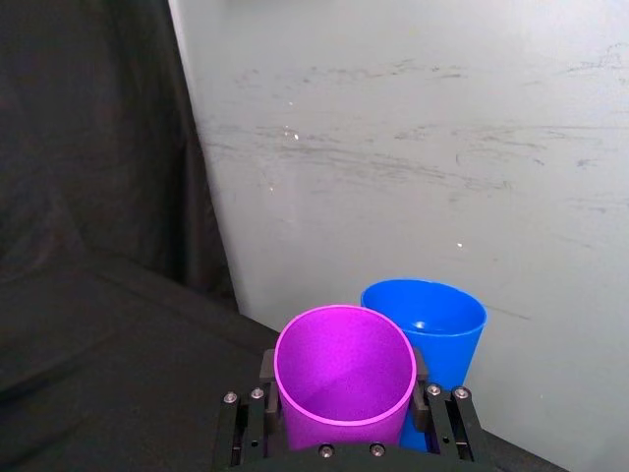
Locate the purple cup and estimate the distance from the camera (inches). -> (344, 366), 6.8 inches
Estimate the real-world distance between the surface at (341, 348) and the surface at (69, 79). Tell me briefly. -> About 29.3 inches.
